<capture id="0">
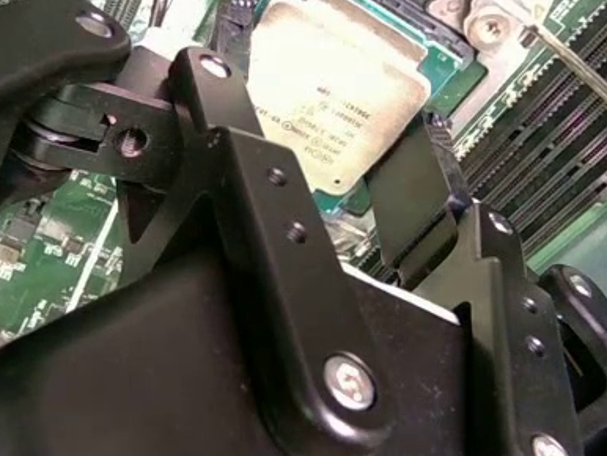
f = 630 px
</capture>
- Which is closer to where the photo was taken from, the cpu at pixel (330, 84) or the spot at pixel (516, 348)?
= spot at pixel (516, 348)
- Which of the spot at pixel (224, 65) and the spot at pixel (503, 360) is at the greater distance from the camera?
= spot at pixel (224, 65)
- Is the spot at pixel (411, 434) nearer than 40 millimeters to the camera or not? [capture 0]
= no
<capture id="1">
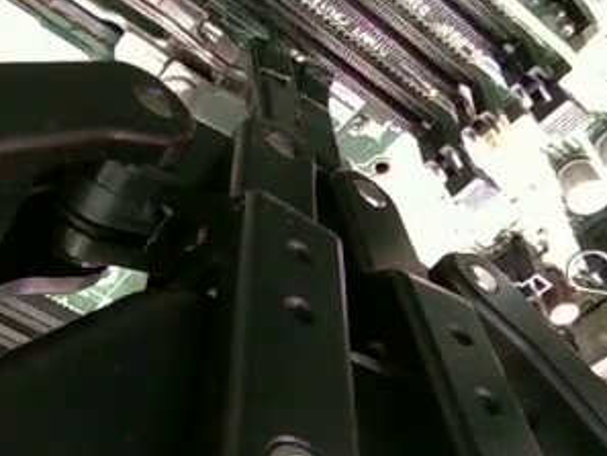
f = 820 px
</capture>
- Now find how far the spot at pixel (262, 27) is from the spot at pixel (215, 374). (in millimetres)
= 87
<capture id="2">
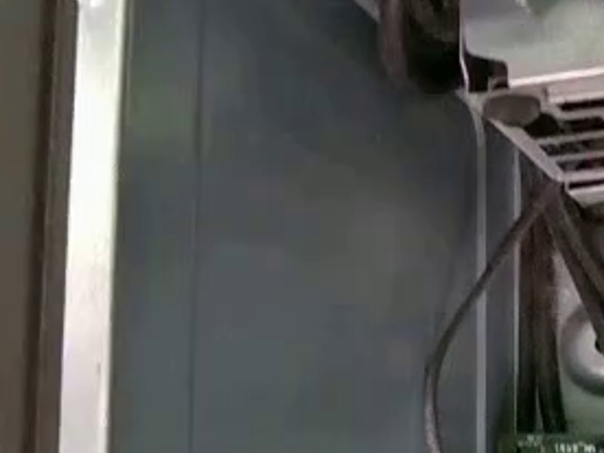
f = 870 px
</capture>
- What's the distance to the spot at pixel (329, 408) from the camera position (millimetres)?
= 146
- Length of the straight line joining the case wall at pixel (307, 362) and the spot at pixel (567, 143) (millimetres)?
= 69
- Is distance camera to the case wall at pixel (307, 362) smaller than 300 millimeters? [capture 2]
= yes
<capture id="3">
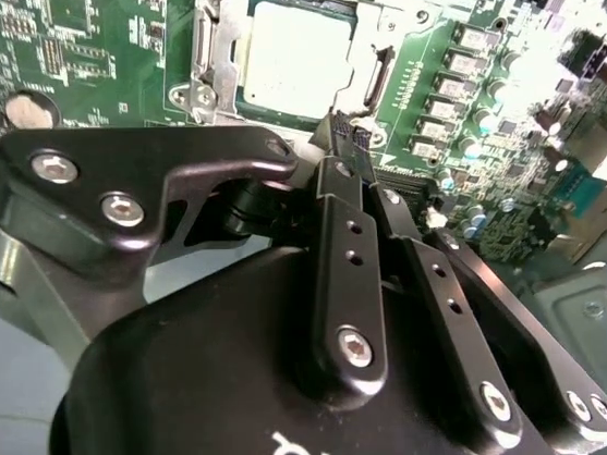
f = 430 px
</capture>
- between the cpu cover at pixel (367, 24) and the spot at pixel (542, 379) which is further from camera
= cpu cover at pixel (367, 24)
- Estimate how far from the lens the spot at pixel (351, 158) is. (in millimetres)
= 145
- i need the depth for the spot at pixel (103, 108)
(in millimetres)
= 198
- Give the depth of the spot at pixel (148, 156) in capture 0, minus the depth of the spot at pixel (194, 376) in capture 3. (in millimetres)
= 55
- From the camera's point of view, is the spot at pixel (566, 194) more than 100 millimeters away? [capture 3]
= yes
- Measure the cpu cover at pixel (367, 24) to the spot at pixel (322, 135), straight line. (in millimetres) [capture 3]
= 51
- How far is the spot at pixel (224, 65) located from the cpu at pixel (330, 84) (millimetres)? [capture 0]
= 32
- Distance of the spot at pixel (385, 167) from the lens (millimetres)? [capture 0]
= 161
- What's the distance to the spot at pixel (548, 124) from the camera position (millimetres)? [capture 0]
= 157
